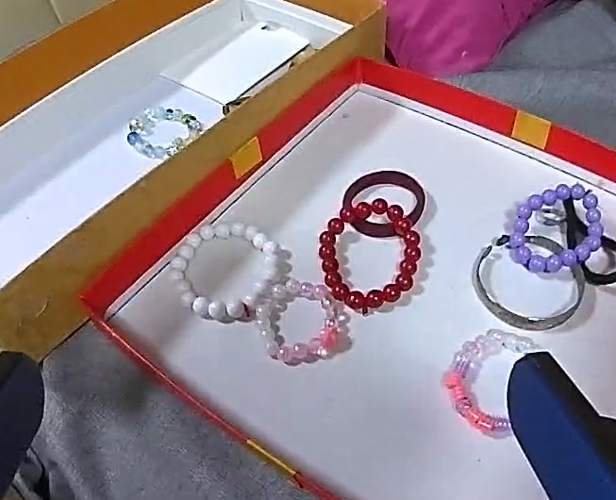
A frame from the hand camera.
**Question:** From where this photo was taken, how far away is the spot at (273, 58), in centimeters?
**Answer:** Around 44.2 cm

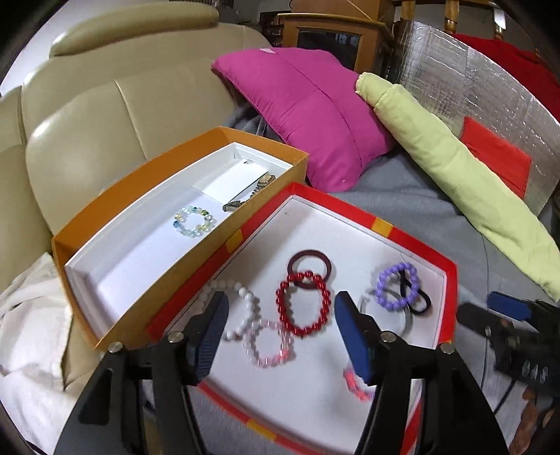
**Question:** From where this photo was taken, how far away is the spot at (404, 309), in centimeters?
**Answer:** Around 20.1 cm

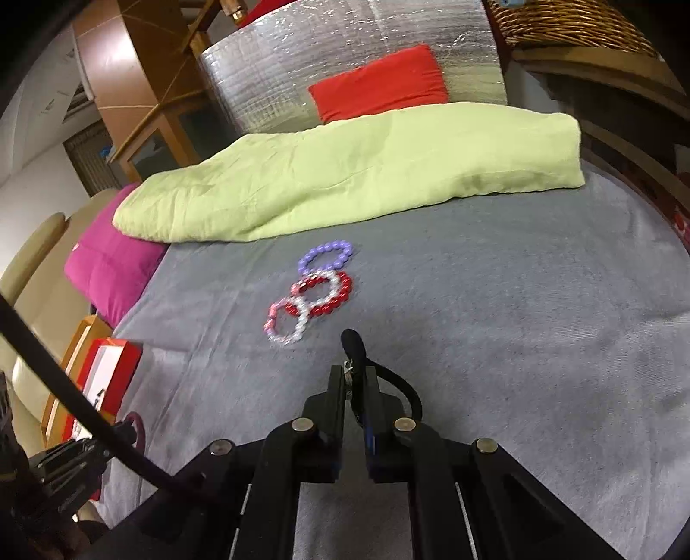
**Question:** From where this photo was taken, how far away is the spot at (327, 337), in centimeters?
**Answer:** Around 21.8 cm

